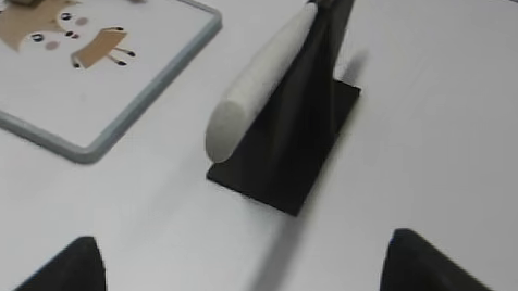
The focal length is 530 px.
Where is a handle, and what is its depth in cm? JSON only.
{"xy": [248, 92], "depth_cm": 26.6}
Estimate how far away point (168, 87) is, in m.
0.48
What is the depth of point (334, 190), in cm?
42.3
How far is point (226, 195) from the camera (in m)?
0.41
